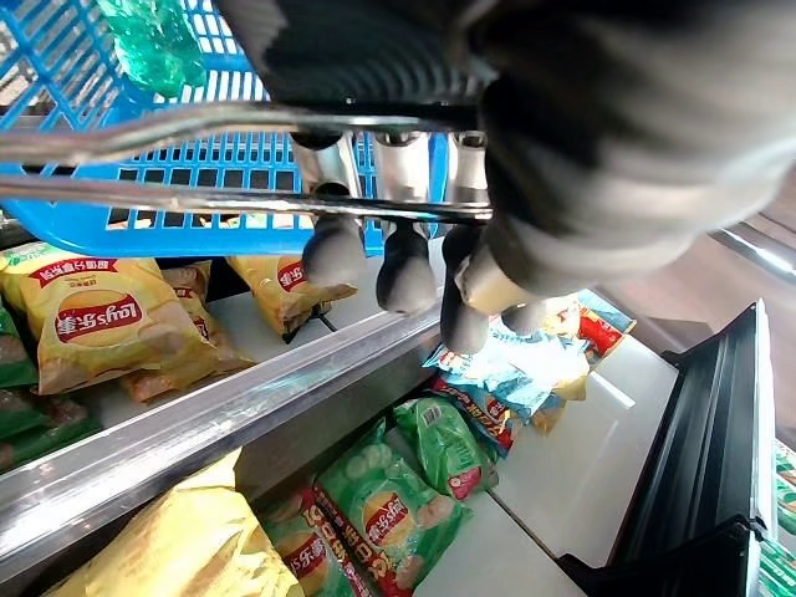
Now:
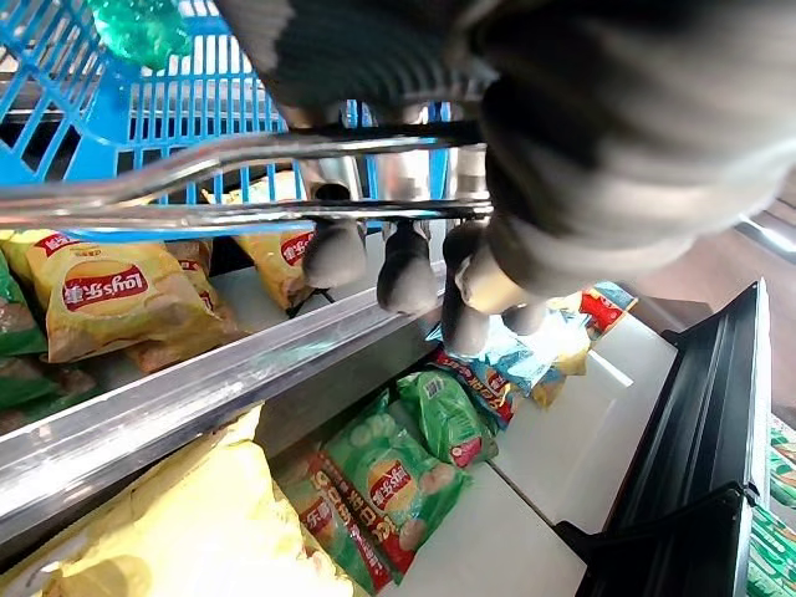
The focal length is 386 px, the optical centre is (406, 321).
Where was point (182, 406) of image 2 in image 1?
[168, 447]
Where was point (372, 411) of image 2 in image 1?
[368, 440]
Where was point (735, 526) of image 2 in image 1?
[743, 563]
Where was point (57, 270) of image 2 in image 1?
[51, 301]
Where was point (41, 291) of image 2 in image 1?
[34, 323]
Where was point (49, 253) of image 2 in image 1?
[43, 283]
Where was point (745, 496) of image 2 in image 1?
[752, 531]
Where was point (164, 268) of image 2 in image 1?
[160, 296]
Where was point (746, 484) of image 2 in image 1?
[753, 517]
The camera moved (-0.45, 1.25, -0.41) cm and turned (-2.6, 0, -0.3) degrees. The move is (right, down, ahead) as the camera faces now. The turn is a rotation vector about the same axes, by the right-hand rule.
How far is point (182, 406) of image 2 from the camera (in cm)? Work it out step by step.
In image 1: (168, 447)
Lens distortion: small
Without the rotation = (168, 447) rotated by (2.6, 0, 0.3) degrees = (171, 427)
Shift in y = 427 - 406 = 21 px
Pixels from centre = 427 - 321 = 106 px
Depth = (focal length * move down - pixels from centre * move ahead) / shift = (386 * 1.25 - 106 * (-0.41)) / 21 = (482.5 - (-43.46)) / 21 = 525.96 / 21 = 25.0 cm
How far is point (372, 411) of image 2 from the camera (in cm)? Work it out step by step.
In image 1: (368, 440)
Lens distortion: small
Without the rotation = (368, 440) rotated by (2.6, 0, 0.3) degrees = (368, 421)
Shift in y = 421 - 411 = 10 px
Pixels from centre = 421 - 321 = 100 px
Depth = (focal length * move down - pixels from centre * move ahead) / shift = (386 * 1.25 - 100 * (-0.41)) / 10 = (482.5 - (-41)) / 10 = 523.5 / 10 = 52.4 cm
